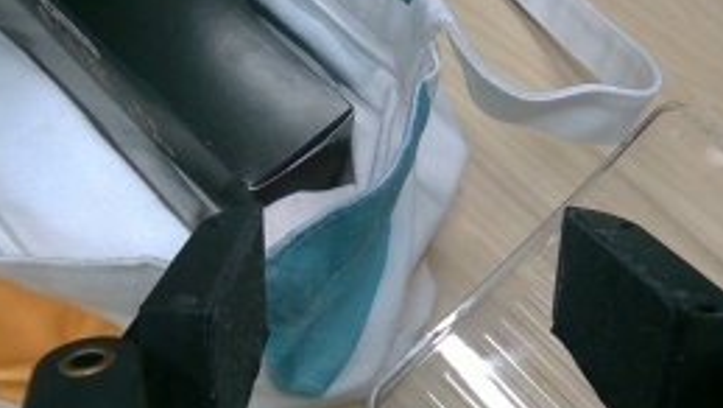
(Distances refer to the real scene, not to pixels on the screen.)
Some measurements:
Query: Give me the direct distance from pixel (x=467, y=183) to pixel (x=545, y=331). A rough figure will do.
Result: 7 cm
Query: What's the distance to pixel (x=598, y=57) from the camera position? A rough figure will do.
Result: 29 cm
Query: Estimate the camera's range to pixel (x=261, y=62). A rough figure will do.
Result: 21 cm
Query: Find the real distance, not the image one, between pixel (x=534, y=68) and pixel (x=381, y=197). A rough figure will do.
Result: 19 cm
Query: Estimate the distance between the camera and pixel (x=467, y=183). A rough figure will do.
Result: 27 cm
Query: Seen from the camera, which is farther off, pixel (x=545, y=331) or pixel (x=534, y=68)?
Result: pixel (x=534, y=68)
